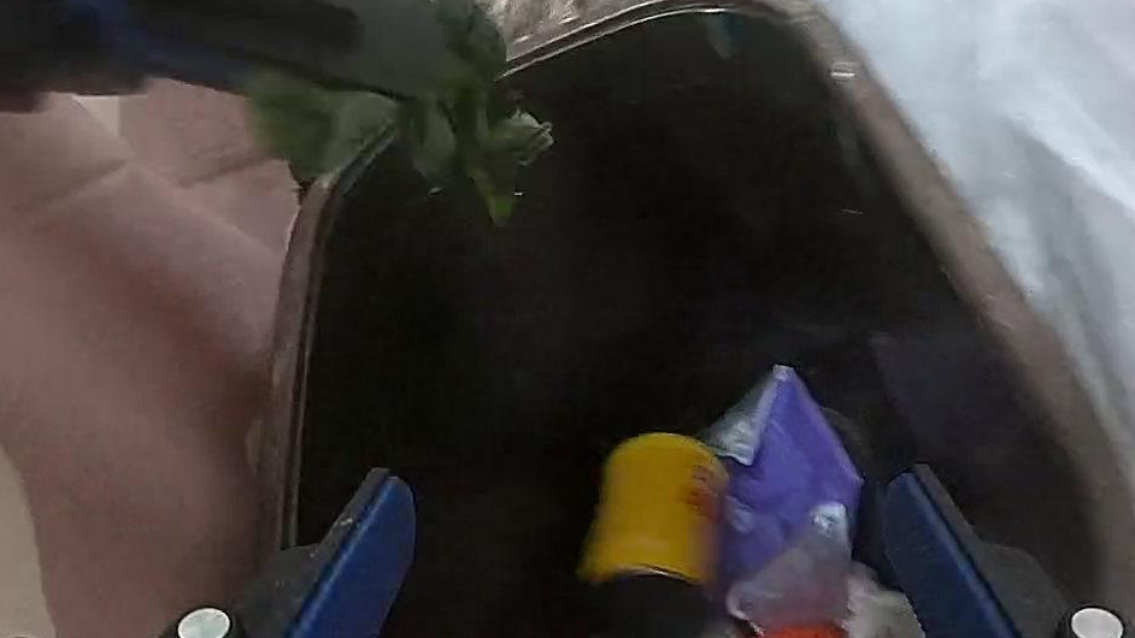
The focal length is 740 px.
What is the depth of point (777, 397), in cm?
43.9
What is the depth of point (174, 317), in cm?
20.0
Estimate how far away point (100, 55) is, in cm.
8.7
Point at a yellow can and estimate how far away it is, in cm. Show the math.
Position in the image: (651, 543)
Edge pixels: (589, 536), (715, 552)
Apparent span = sqrt((715 - 589)^2 + (552 - 536)^2) = 127 px
Physical span ≈ 6.4 cm
Depth = focal length * physical span / apparent span = 740 * 6.4 / 127 = 37.3 cm
